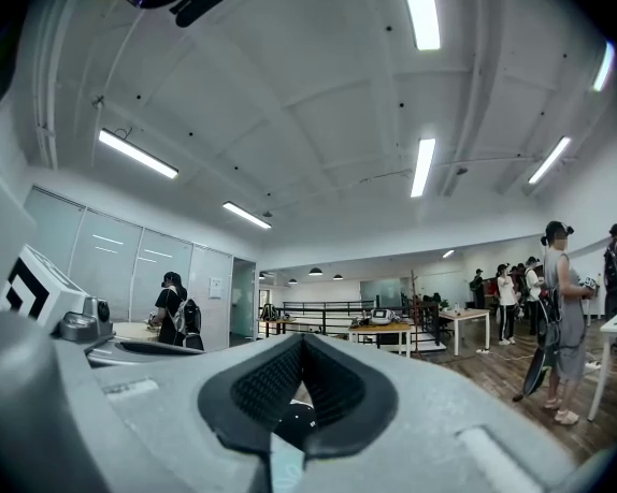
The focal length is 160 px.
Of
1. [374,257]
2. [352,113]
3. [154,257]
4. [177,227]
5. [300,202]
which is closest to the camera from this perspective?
[352,113]

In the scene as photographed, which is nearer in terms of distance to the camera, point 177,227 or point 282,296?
point 177,227

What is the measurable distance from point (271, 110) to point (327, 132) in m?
0.91

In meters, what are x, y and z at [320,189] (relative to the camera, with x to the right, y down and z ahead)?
(0.288, -1.310, 3.640)

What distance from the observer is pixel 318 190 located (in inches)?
144.92

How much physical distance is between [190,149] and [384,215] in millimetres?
4274

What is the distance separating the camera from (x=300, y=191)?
3717mm

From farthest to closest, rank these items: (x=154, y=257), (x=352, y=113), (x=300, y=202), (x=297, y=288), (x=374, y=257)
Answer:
1. (x=297, y=288)
2. (x=300, y=202)
3. (x=374, y=257)
4. (x=154, y=257)
5. (x=352, y=113)

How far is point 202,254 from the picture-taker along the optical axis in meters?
3.21

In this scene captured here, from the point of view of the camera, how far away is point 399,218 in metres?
3.58

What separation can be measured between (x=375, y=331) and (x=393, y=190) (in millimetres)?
3020

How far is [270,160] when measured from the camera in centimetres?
280.9

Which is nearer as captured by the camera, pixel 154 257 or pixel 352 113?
pixel 352 113

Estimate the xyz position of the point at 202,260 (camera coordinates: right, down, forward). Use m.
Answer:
(-2.325, 0.293, 3.179)

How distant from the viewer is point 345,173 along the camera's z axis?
3156 mm

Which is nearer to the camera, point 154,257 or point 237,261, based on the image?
point 154,257

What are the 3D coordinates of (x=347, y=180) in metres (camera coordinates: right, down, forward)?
(0.847, -1.413, 3.346)

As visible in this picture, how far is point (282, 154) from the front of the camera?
268.7 cm

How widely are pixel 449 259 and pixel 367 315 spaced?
474.3 centimetres

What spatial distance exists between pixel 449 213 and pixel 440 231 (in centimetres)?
54.9

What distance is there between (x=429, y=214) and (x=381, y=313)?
2.61 m

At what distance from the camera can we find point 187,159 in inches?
94.50

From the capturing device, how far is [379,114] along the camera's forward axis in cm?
190.1
